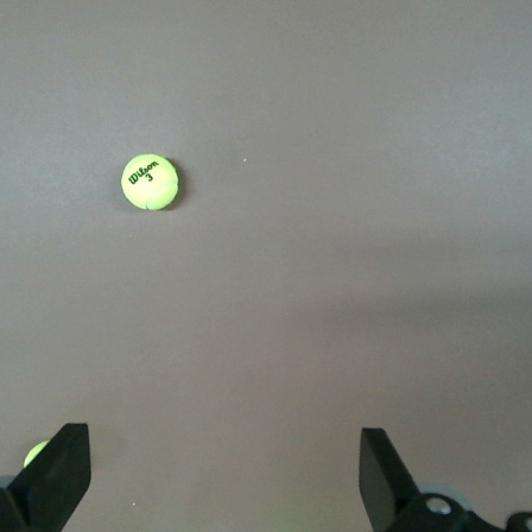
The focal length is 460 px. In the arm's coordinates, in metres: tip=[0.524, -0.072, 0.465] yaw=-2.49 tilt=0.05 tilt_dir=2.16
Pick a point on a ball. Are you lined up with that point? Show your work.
Ball: pixel (149, 178)
Spot straight below the gripper: (248, 278)
Error right in the image ≈ -0.115 m
Error up in the image ≈ 0.132 m
Image right, in the arm's axes = (cos(yaw), sin(yaw)) = (cos(-2.49), sin(-2.49)) = (-0.795, -0.606)
Image up, in the arm's axes = (-sin(yaw), cos(yaw)) = (0.606, -0.795)
Move = error right × image right + error up × image up = -0.115 × (-0.795, -0.606) + 0.132 × (0.606, -0.795) = (0.171, -0.035) m
Goal = tip + move = (0.524, -0.072) + (0.171, -0.035) = (0.695, -0.107) m
Distance to move = √(0.171² + (-0.035)²) = 0.175 m
Lined up (within 0.02 m)? 0.175 ≥ 0.02, so no
